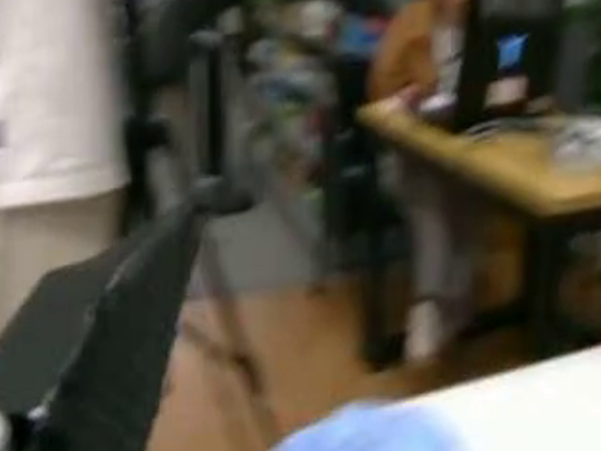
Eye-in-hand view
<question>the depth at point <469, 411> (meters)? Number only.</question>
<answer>0.62</answer>
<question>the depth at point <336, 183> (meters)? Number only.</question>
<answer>2.31</answer>
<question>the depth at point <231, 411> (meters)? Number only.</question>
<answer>2.14</answer>
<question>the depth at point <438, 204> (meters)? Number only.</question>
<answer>2.02</answer>
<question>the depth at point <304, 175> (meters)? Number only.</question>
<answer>3.47</answer>
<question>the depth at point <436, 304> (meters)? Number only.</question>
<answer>2.07</answer>
